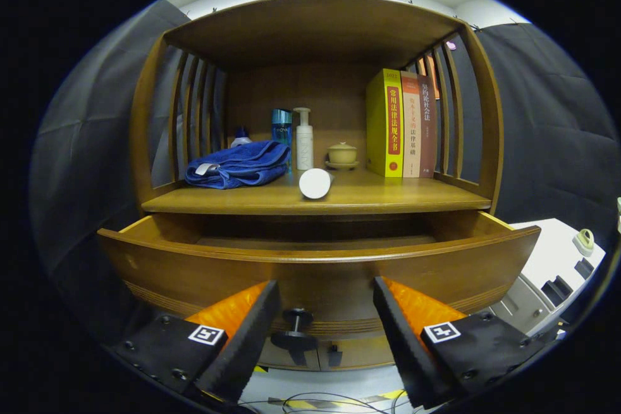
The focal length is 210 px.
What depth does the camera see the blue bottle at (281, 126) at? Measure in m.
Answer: ~0.46 m.
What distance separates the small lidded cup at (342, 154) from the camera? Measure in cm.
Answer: ~47 cm.
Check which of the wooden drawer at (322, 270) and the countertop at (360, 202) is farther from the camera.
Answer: The countertop.
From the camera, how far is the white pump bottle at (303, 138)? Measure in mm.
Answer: ~492 mm.
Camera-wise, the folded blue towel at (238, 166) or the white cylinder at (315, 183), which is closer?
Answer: The white cylinder.
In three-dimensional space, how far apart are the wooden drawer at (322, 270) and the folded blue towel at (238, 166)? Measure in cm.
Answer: ~25 cm.
